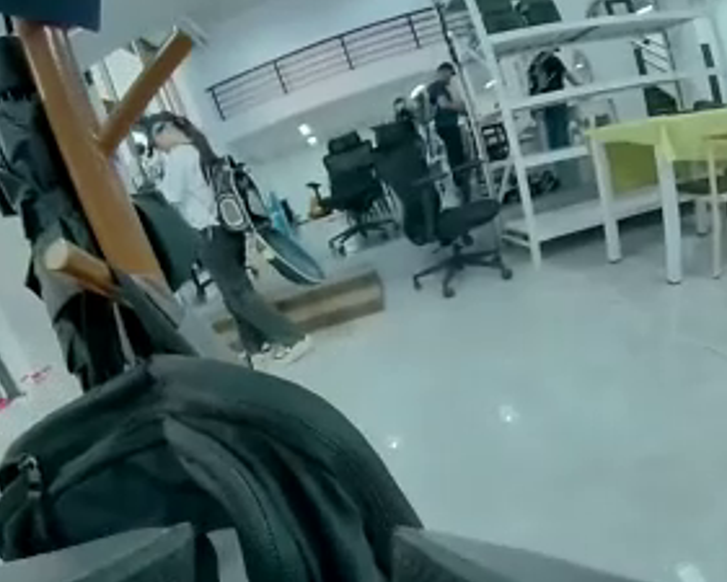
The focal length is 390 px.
For this image, determine the depth of the surface at (642,192). Report lengths in m.
2.37
What's the z-distance of the surface at (11,151) from the camera, in m?
0.20
Let me know the depth of the surface at (557,482). Report lengths in m.
0.95
Of the surface at (58,399) and the surface at (632,347), which sits deeper in the scene?
surface at (58,399)
Work out how far the surface at (1,306) is from the camera's viewpoint. Report lengths in m.
1.74
